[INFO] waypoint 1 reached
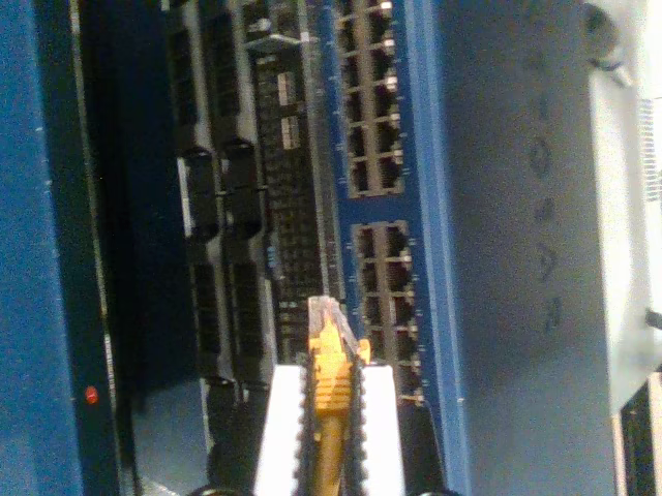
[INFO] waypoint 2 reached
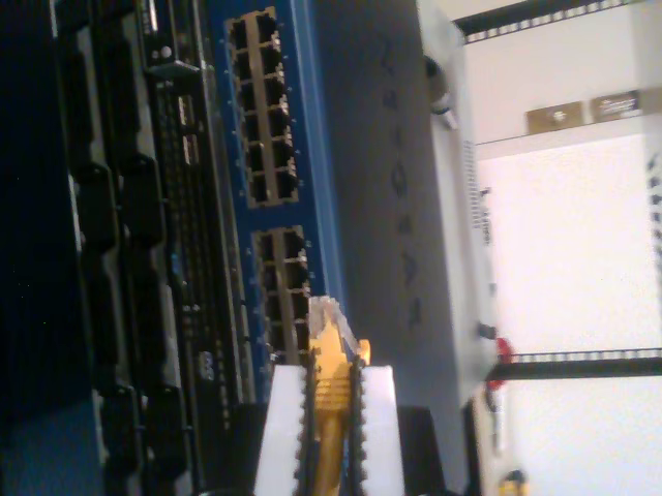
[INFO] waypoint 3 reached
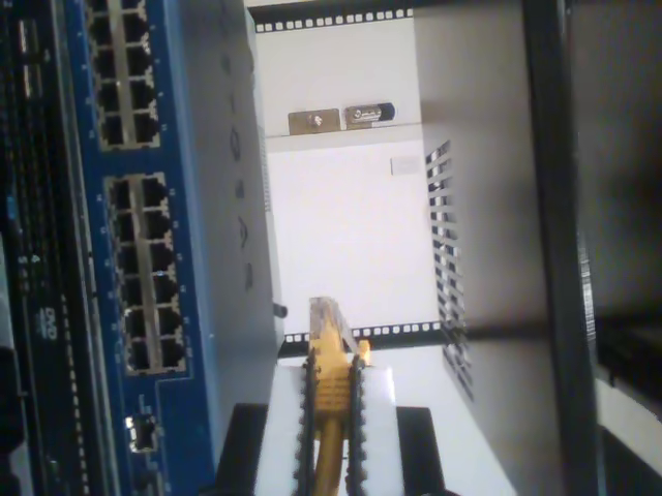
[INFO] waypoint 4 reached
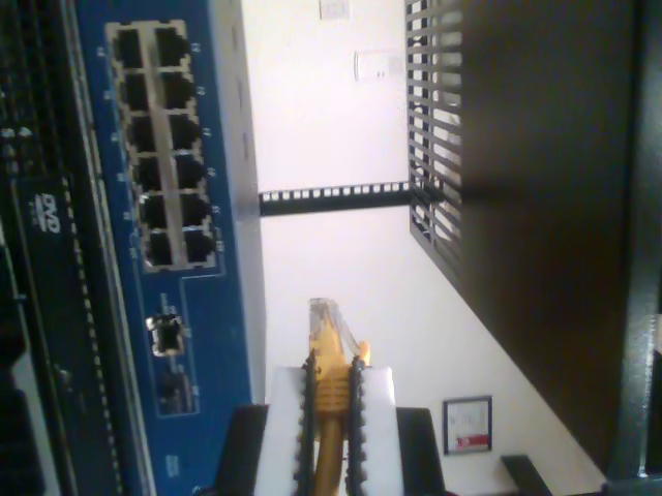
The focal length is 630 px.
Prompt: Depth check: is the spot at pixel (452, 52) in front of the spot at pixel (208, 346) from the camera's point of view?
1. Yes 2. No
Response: 2

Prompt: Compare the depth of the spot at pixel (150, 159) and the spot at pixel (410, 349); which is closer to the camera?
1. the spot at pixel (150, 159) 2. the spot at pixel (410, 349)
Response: 1

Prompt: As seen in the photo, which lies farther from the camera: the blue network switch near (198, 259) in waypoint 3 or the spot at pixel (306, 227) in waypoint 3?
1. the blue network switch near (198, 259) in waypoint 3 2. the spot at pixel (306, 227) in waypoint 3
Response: 2

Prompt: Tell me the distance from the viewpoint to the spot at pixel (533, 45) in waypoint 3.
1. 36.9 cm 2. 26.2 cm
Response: 2

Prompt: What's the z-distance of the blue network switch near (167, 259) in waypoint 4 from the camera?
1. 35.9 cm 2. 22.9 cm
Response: 2

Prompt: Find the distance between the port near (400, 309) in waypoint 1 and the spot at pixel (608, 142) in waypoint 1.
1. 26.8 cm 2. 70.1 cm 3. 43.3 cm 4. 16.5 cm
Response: 3

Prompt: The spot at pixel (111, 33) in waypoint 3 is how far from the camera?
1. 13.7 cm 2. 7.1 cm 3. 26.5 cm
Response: 3

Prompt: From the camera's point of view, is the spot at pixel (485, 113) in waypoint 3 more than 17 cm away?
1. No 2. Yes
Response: 2

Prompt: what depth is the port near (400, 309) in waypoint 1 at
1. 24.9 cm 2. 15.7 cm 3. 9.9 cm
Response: 1

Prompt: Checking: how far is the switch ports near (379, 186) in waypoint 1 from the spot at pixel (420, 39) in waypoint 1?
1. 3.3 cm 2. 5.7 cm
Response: 2

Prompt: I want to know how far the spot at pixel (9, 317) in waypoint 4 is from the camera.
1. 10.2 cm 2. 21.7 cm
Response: 2

